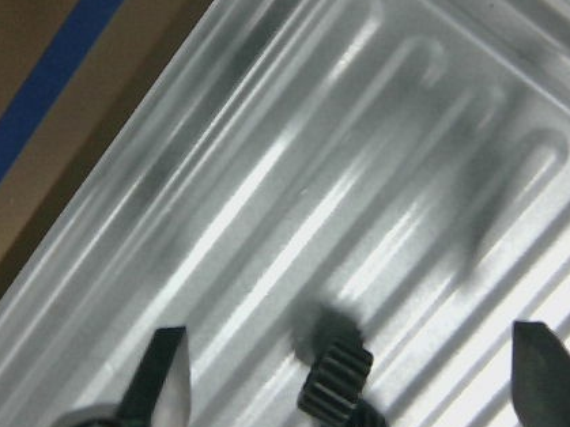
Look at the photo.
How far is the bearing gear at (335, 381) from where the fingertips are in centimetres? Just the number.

1.0

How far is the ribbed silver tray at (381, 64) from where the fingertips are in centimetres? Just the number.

7.3

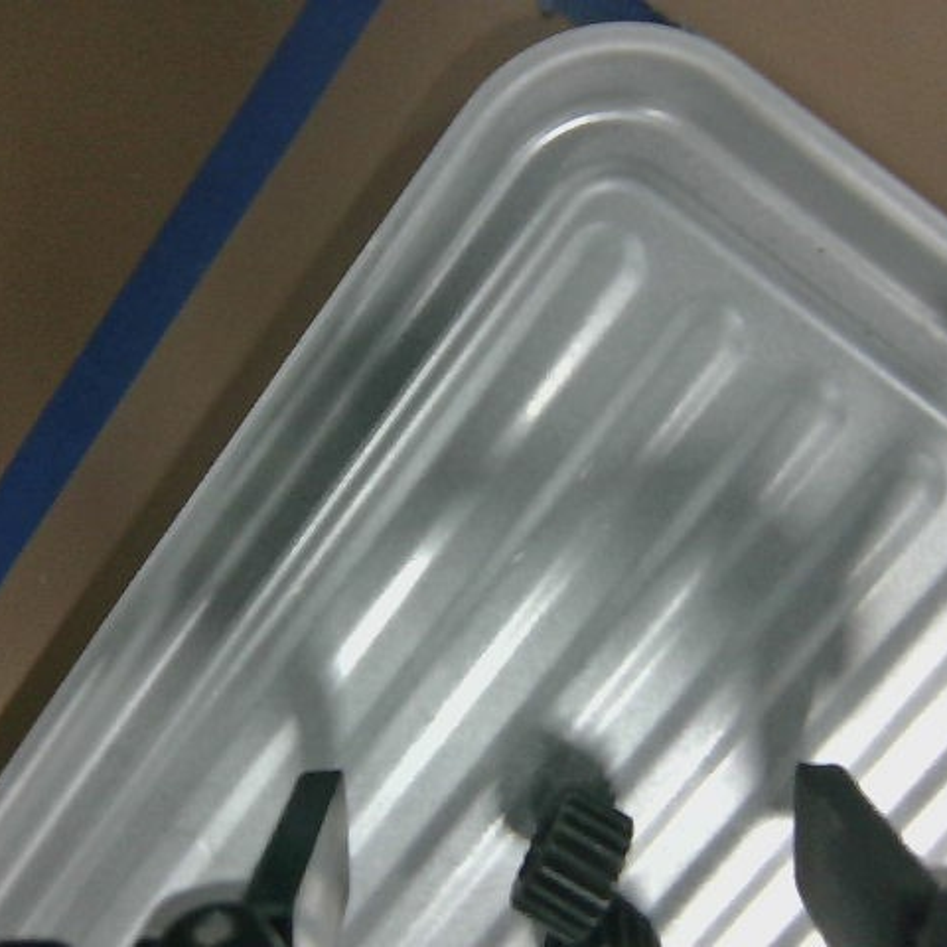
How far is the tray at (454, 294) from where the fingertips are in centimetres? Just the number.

8.9

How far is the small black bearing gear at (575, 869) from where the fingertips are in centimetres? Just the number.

1.6

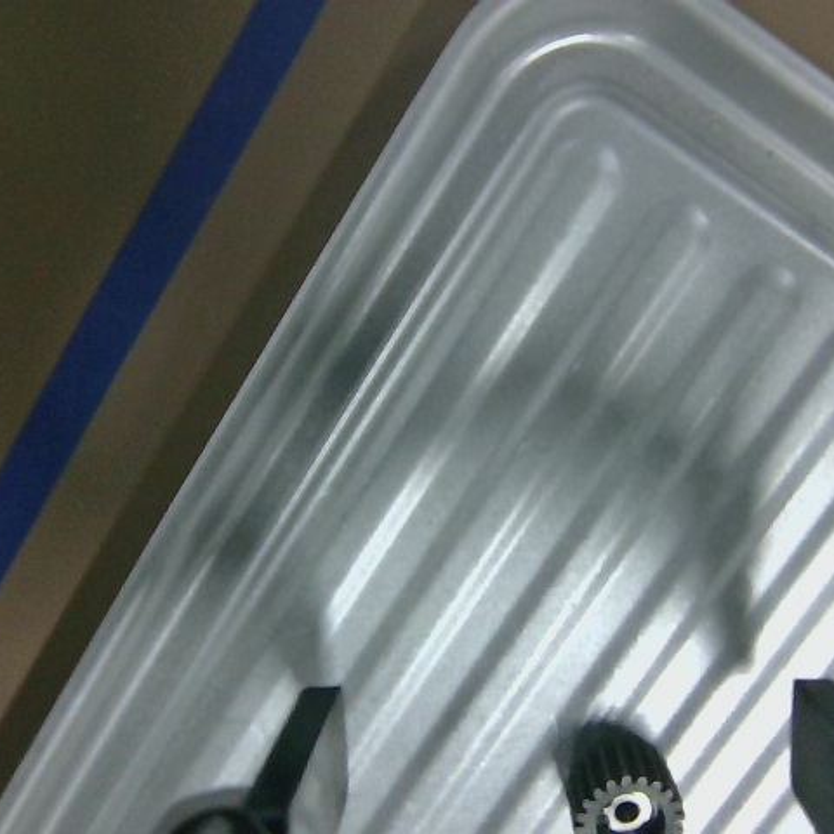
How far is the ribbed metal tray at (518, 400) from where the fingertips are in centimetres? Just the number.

6.3

